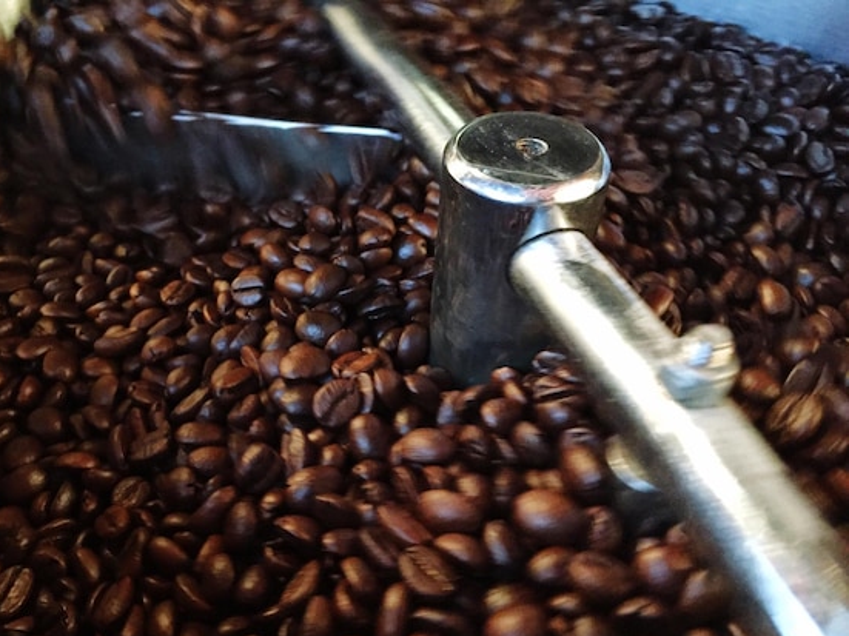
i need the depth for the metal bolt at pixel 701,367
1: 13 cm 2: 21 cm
2: 21 cm
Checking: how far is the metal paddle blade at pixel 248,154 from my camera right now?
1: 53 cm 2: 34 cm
2: 34 cm
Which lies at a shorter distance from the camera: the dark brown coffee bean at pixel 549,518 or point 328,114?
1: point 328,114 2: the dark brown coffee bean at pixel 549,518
2: the dark brown coffee bean at pixel 549,518
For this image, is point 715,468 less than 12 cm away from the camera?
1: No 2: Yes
1: No
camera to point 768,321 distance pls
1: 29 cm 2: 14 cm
1: 29 cm
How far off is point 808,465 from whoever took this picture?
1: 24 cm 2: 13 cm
1: 24 cm
